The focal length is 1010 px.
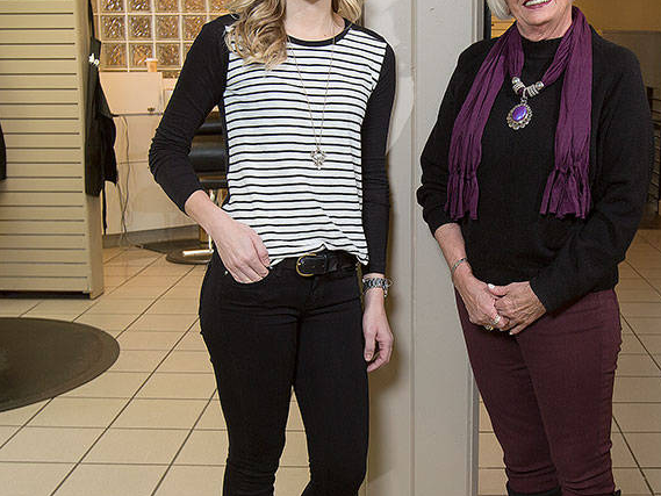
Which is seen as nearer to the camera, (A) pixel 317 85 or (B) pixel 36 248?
(A) pixel 317 85

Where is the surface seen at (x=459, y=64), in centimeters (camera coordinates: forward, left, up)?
(213, -27, 39)

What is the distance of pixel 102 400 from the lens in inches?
167

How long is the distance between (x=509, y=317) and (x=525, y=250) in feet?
0.45

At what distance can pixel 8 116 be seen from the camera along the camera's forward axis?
19.5ft

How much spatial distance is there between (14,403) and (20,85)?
7.71 feet

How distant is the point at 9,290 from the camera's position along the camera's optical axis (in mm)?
6127

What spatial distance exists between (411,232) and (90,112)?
13.3 ft

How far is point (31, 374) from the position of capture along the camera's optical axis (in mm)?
4596

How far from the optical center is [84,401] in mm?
4227

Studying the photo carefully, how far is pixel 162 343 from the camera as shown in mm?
5084

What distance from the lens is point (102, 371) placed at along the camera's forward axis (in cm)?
463

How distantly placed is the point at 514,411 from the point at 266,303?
0.57m

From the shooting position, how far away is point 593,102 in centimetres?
190

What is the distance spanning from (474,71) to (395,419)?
0.84 meters

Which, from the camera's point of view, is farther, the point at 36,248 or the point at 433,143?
the point at 36,248

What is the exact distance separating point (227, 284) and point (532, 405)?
0.68m

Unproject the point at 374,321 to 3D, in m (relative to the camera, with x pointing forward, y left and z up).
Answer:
(2.14, -0.09, -0.15)

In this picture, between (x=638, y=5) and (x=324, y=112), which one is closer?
(x=324, y=112)

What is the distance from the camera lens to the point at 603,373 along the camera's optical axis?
6.52ft

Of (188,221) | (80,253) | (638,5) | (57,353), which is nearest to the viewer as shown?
(57,353)

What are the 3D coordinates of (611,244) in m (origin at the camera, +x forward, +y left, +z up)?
(1.88, -0.53, 0.01)

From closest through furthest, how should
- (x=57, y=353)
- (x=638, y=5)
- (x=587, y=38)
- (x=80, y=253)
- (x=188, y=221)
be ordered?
(x=587, y=38) → (x=57, y=353) → (x=80, y=253) → (x=188, y=221) → (x=638, y=5)
